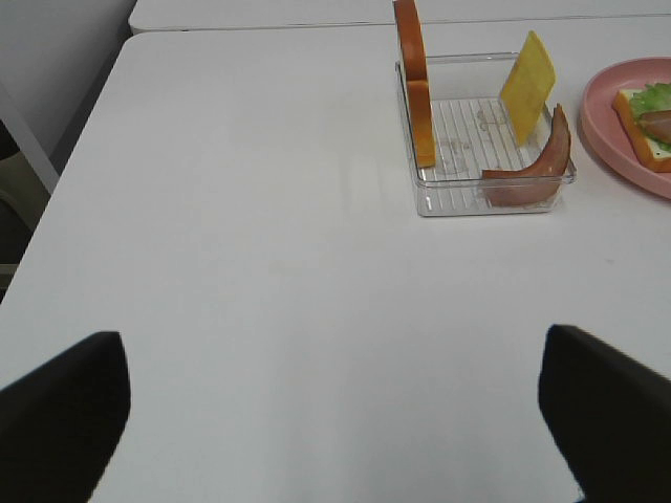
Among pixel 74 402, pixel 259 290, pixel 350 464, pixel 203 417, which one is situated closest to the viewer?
pixel 74 402

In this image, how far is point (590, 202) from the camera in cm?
47.9

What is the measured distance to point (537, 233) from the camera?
458mm

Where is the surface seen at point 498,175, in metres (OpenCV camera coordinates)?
(0.155, -0.050, 0.487)

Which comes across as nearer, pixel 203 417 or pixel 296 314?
pixel 203 417

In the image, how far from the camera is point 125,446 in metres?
0.349

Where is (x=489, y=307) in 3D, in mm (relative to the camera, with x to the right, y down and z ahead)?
(123, 62, 409)

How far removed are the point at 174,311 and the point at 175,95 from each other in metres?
0.296

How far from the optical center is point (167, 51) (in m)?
0.667

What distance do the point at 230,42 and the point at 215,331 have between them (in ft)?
1.396

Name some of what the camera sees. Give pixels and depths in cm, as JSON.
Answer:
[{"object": "upright bread slice", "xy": [416, 94], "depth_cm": 44.4}, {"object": "cheese square", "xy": [526, 86], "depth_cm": 51.7}]

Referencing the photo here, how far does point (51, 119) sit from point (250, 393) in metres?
0.449

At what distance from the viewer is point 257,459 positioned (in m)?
0.340

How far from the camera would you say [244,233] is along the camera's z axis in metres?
0.467

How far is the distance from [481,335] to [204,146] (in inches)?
13.20

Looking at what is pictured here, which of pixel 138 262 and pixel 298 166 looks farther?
pixel 298 166

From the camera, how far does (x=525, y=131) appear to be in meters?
0.518

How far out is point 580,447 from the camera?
0.106 m
